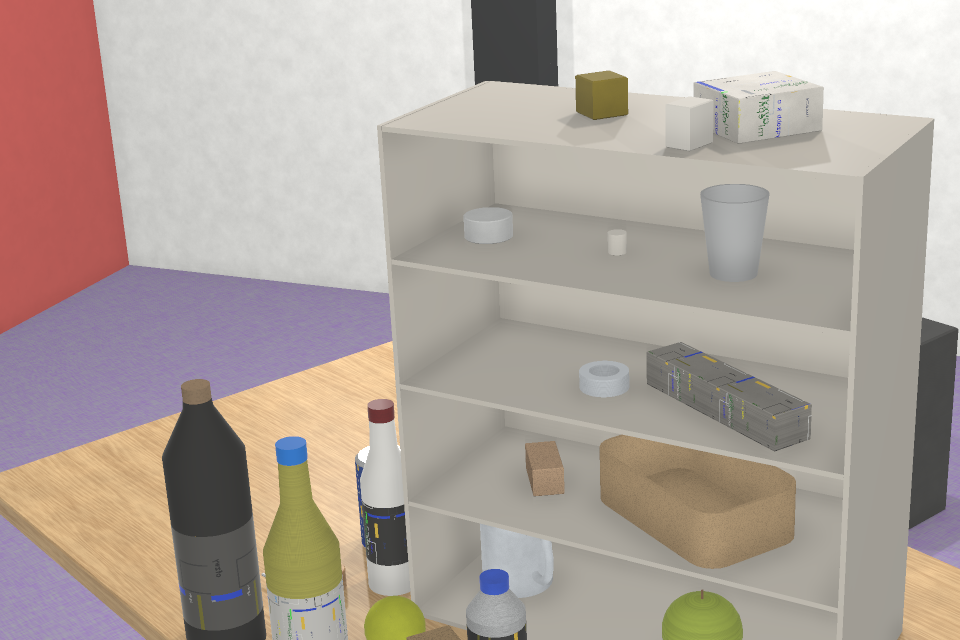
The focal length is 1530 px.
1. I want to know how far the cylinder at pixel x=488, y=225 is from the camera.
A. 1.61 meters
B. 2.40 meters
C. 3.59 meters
A
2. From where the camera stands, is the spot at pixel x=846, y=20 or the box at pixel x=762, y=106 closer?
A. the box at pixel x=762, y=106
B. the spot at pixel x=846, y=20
A
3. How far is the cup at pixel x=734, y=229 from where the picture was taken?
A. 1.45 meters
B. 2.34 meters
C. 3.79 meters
A
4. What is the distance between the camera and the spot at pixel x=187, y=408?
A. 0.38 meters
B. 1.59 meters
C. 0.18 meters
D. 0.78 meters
B
